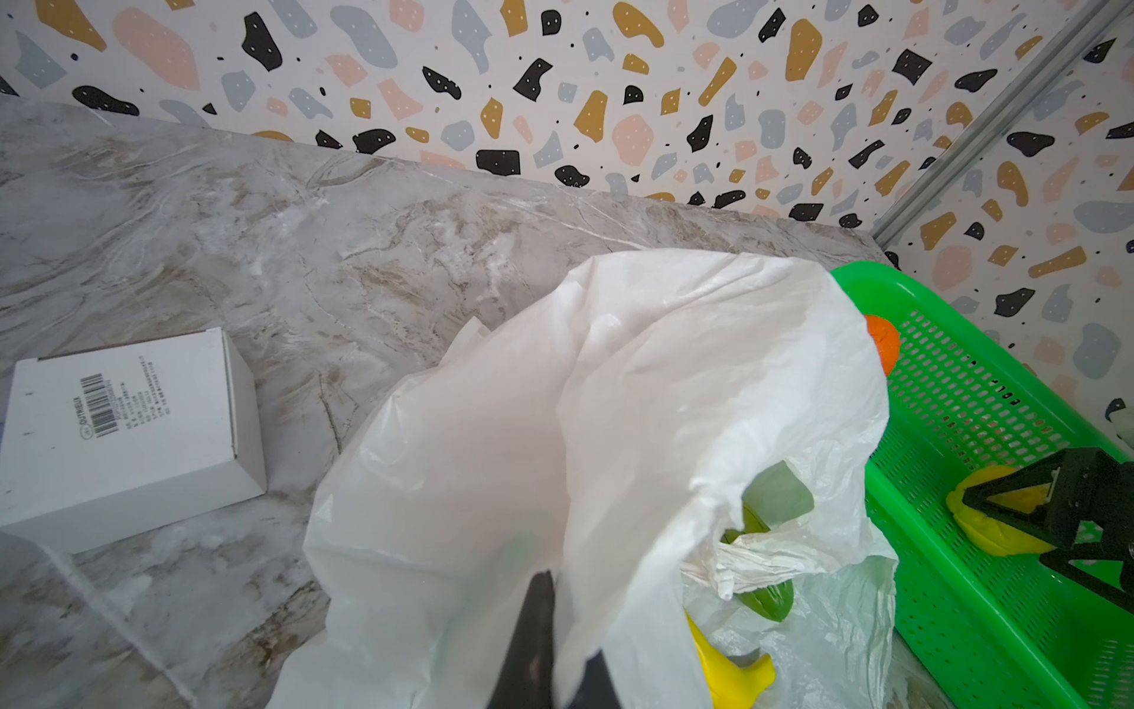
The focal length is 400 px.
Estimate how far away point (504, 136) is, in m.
0.491
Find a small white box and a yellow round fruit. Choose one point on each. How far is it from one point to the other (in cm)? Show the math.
Small white box: at (123, 430), depth ≈ 21.0 cm
Yellow round fruit: at (988, 516), depth ≈ 32.1 cm
Difference in the image plane ≈ 58.4 cm
Depth difference = 32.1 - 21.0 = 11.1 cm
Straight-line distance = sqrt(difference in the image plane^2 + depth difference^2) = sqrt(58.4^2 + 11.1^2) = 59.4 cm
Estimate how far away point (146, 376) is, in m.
0.227
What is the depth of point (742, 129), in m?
0.529
